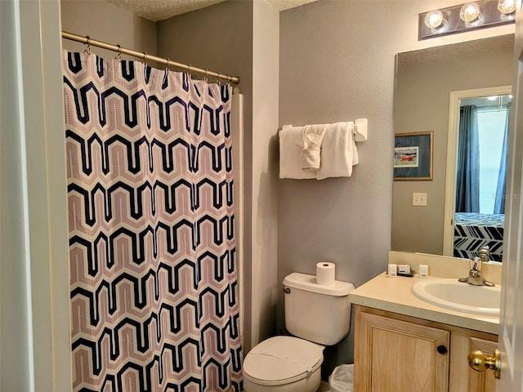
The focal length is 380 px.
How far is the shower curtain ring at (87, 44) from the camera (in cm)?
159.8
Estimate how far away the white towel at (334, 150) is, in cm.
218.2
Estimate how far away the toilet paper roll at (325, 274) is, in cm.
221.3
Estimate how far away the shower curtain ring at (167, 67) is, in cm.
191.1
